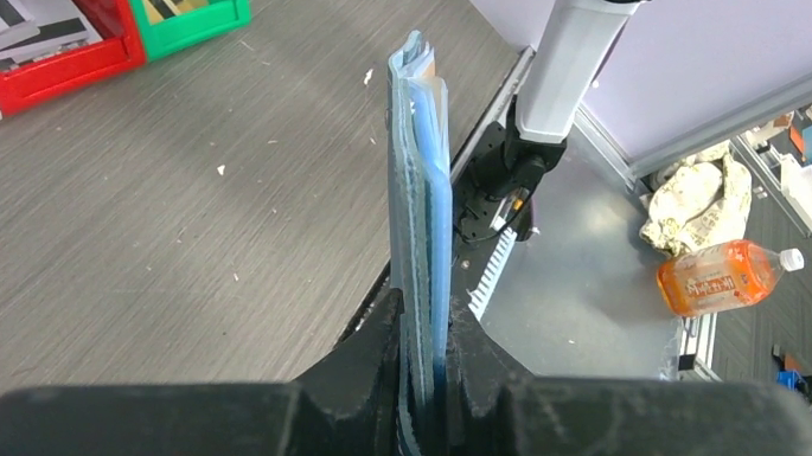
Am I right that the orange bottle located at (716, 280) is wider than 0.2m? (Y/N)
N

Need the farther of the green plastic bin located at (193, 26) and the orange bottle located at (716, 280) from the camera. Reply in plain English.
Farther: the orange bottle

